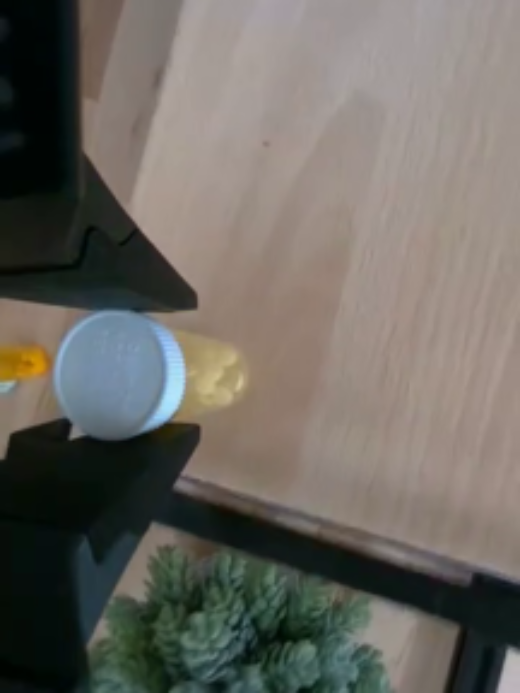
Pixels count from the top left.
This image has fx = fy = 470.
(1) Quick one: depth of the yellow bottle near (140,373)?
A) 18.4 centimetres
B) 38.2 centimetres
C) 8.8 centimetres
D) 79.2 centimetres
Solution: C
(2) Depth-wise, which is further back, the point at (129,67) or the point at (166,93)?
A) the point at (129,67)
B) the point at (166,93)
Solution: A
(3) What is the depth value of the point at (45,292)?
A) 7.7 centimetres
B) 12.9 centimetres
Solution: A
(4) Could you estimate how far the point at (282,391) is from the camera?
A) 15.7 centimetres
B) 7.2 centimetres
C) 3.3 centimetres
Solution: A
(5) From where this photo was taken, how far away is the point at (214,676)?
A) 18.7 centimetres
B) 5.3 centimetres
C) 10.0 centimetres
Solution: A
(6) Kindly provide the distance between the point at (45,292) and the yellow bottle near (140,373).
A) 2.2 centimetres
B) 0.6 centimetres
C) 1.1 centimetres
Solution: A
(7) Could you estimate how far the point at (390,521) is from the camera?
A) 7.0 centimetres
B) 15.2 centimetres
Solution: B
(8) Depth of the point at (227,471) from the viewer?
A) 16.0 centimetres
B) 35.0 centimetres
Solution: A
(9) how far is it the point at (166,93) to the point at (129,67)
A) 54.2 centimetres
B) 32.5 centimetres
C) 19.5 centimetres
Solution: C
